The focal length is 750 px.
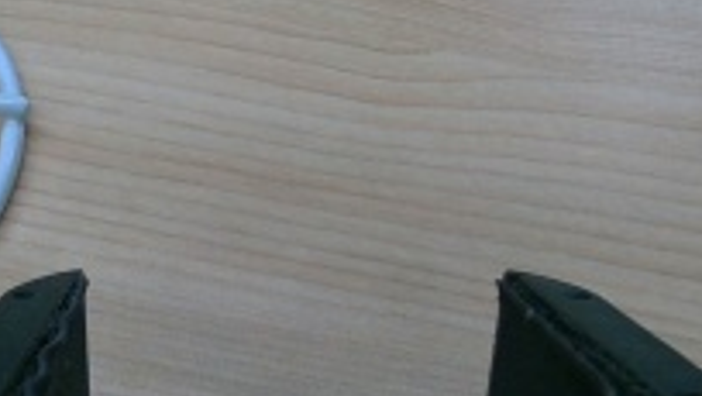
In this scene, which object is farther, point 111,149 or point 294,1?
point 294,1

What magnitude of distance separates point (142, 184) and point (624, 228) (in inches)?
4.18

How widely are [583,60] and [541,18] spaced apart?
17mm

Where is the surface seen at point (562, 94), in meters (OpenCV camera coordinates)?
(0.050, -0.025, 0.197)

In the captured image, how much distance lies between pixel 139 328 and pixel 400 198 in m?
0.065

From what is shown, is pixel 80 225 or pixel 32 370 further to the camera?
pixel 80 225

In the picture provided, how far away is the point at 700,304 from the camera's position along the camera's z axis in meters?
0.164

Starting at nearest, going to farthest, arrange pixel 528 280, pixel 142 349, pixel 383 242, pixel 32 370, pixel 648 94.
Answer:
pixel 32 370, pixel 528 280, pixel 142 349, pixel 383 242, pixel 648 94

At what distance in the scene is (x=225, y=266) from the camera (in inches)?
6.10

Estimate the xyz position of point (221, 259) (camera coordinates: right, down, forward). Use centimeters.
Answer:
(-2.7, 1.3, 15.6)

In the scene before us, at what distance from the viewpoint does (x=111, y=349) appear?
0.459ft

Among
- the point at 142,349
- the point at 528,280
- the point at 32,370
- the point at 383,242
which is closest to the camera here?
the point at 32,370

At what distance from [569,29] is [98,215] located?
0.434 ft

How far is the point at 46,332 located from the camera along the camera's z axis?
3.11 inches

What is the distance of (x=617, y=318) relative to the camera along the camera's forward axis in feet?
0.297

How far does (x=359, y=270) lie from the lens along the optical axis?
0.521 feet

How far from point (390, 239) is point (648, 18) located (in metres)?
0.104

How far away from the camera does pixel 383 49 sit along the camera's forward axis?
200 millimetres

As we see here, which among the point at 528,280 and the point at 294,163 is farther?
the point at 294,163

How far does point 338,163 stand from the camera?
0.577 ft

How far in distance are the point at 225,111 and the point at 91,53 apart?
4.0 centimetres

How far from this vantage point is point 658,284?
166 mm

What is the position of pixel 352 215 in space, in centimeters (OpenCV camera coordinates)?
(0.0, 0.4, 16.7)
